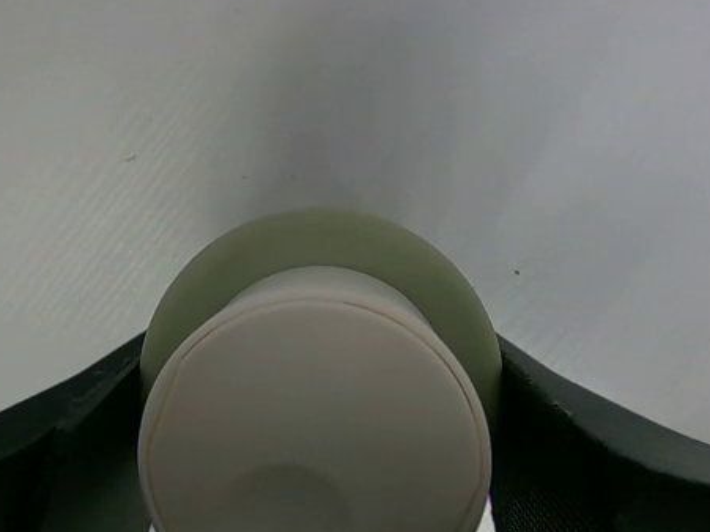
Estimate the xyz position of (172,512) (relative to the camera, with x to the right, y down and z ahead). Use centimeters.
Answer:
(-2.5, 3.4, 8.2)

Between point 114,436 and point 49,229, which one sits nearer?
point 114,436

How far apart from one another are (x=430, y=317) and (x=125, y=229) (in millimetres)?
157

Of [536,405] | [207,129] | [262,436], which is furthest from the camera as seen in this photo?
[207,129]

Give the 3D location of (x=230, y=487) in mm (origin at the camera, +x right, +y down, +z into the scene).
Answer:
(-17, 30, 81)

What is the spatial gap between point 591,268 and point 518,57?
3.27 inches

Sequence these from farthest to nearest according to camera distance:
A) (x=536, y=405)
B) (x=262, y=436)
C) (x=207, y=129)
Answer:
(x=207, y=129)
(x=536, y=405)
(x=262, y=436)

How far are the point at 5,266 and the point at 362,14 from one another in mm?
165

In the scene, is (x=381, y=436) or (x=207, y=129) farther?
(x=207, y=129)

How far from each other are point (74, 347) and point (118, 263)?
38 millimetres

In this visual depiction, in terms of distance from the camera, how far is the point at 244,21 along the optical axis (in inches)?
8.71

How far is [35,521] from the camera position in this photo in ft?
0.252

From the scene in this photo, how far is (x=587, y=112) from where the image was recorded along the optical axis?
23.2cm

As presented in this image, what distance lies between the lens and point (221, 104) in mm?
224

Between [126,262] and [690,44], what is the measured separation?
0.224 metres

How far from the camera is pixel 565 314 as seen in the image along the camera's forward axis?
0.786 ft

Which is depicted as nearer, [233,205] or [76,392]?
[76,392]

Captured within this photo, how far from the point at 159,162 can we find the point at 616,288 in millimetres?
179

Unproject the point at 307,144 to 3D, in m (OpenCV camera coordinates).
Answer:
(-0.018, -0.045, 0.227)

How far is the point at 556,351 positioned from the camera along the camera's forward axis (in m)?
0.241

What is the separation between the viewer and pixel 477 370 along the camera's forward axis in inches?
4.44

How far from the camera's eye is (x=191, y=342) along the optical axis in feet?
0.267

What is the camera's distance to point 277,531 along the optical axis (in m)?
0.082
